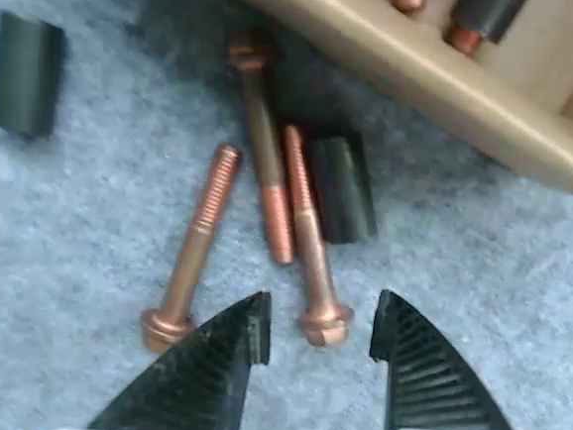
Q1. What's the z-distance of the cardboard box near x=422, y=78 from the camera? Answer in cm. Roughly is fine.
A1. ~10 cm

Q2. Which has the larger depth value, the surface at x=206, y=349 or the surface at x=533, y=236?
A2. The surface at x=533, y=236

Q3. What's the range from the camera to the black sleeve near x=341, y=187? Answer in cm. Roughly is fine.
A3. ~14 cm

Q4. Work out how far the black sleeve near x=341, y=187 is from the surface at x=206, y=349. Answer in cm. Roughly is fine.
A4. ~7 cm

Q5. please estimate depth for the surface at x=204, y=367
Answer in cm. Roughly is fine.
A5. ~10 cm

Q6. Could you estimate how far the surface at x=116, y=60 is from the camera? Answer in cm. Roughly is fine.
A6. ~15 cm

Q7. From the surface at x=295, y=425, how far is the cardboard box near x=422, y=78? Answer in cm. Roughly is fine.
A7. ~14 cm

